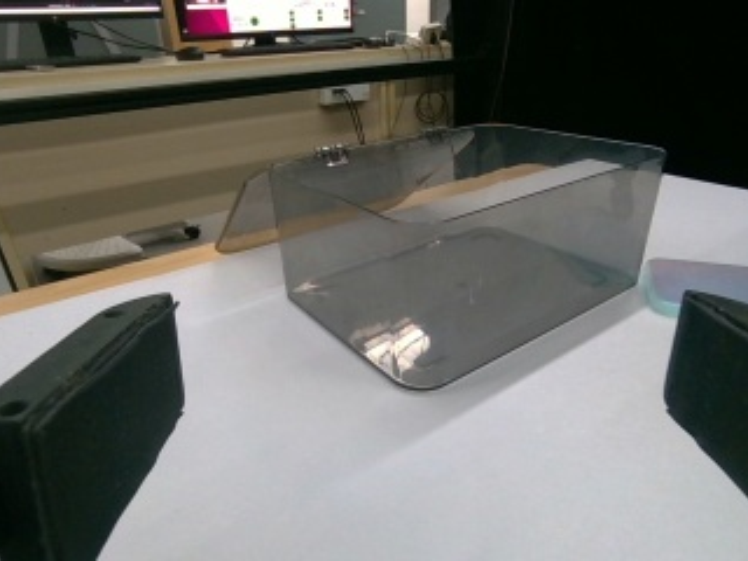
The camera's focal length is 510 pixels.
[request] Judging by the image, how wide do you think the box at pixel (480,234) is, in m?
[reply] About 0.256 m
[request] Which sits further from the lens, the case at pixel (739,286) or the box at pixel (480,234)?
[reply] The case
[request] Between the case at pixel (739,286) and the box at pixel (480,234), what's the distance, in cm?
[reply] About 23.7 cm
